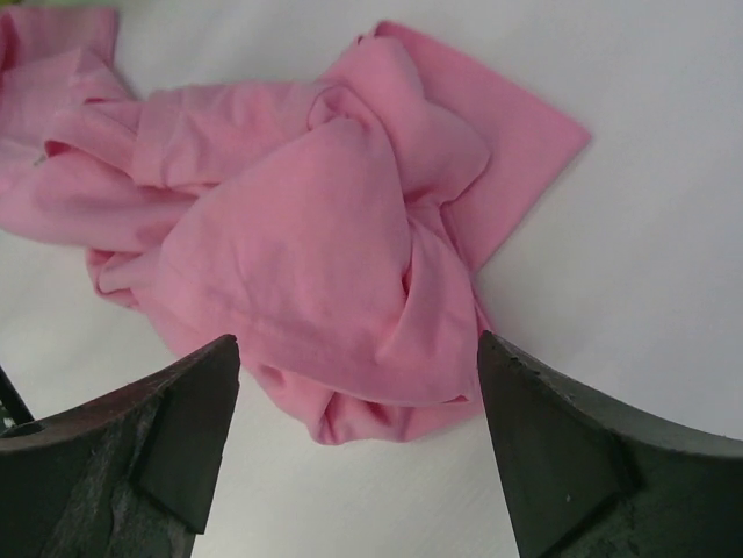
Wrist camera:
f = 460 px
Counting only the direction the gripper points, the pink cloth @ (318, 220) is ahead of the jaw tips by 8 cm.
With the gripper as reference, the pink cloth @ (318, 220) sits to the left.
